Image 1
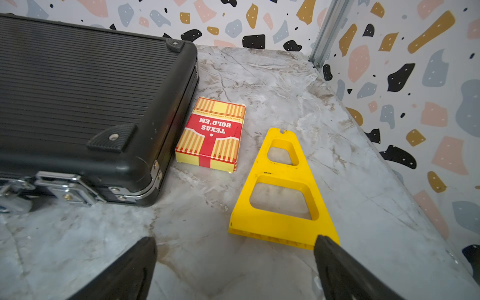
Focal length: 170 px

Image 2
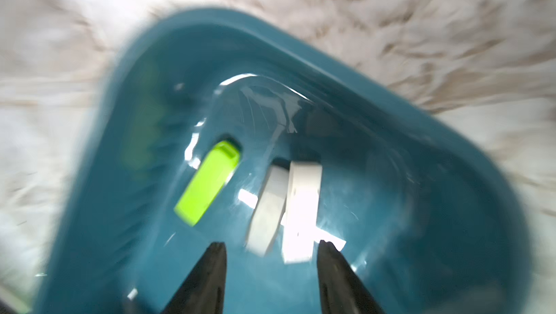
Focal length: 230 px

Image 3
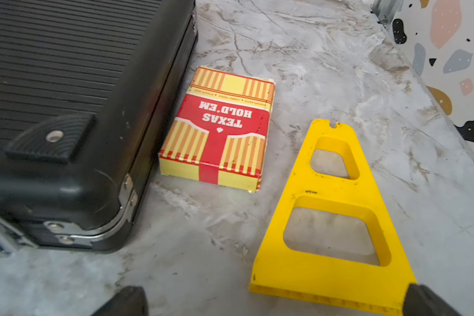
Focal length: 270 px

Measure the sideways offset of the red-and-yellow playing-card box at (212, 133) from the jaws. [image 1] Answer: Left by 2.9 cm.
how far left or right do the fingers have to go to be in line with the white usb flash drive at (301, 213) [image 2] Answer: Right by 1.6 cm.
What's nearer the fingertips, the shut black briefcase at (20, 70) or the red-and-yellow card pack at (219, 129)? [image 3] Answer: The red-and-yellow card pack.
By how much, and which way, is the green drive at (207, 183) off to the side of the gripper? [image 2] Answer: Left by 4.4 cm.
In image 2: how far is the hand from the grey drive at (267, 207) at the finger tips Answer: Approximately 4.9 cm.
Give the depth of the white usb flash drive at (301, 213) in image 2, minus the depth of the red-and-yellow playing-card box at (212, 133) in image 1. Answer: -5.9 cm.
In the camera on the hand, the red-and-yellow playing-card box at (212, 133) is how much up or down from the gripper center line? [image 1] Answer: Up by 1.6 cm.
